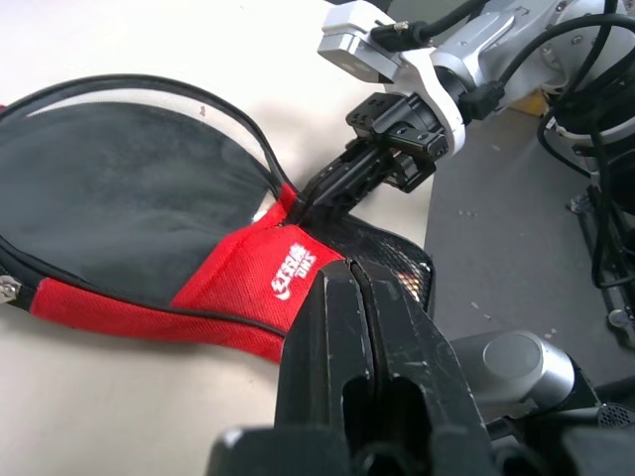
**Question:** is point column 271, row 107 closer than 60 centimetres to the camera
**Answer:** Yes.

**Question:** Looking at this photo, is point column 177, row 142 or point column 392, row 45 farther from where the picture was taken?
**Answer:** Point column 177, row 142.

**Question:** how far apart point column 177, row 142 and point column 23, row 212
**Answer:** 10.3 centimetres.

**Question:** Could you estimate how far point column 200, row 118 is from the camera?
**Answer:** 29.8 centimetres.

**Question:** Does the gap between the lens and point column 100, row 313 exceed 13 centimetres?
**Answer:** Yes.

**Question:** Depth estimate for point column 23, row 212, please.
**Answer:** 20.0 centimetres.

